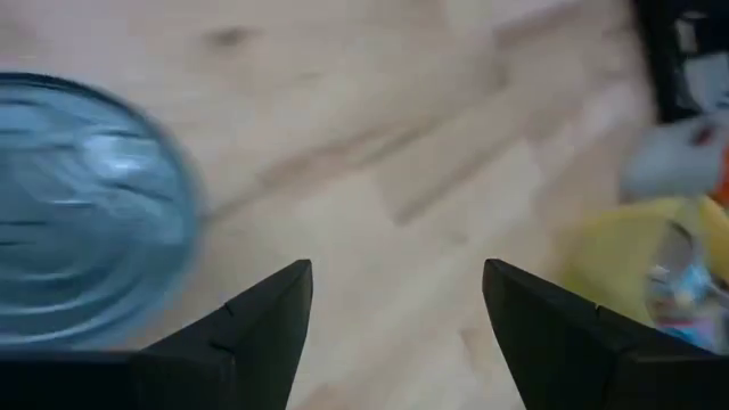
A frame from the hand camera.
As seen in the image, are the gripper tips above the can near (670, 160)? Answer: no
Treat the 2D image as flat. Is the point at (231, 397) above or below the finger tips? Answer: below
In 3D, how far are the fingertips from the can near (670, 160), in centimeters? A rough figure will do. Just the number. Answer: 40
